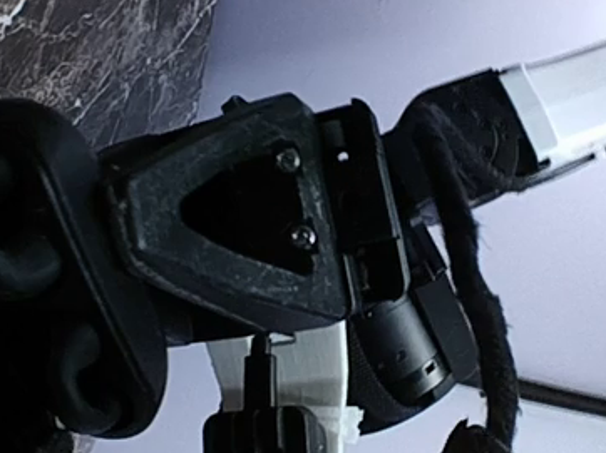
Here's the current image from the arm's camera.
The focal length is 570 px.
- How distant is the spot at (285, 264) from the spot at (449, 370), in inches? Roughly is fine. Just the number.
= 5
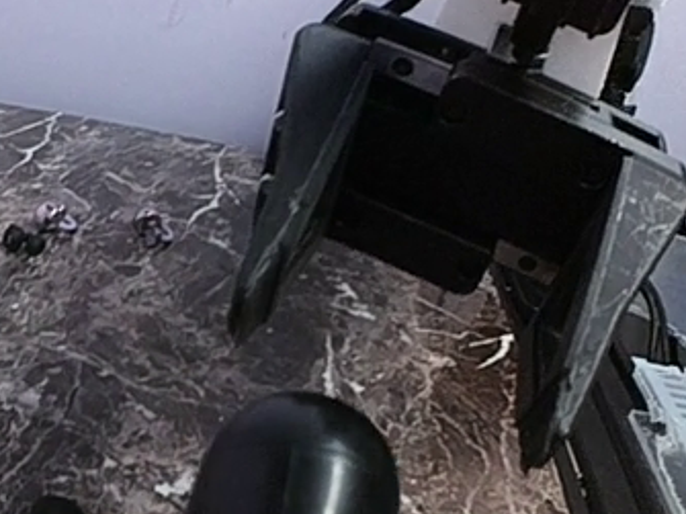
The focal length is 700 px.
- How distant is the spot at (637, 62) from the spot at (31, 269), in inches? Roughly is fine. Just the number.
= 13
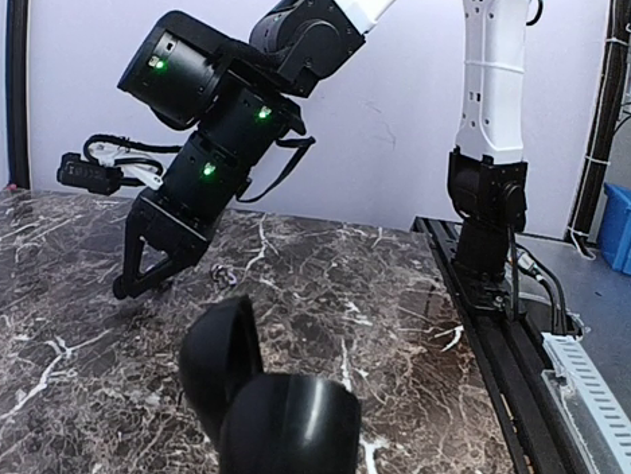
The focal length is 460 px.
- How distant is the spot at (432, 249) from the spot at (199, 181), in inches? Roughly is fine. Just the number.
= 15
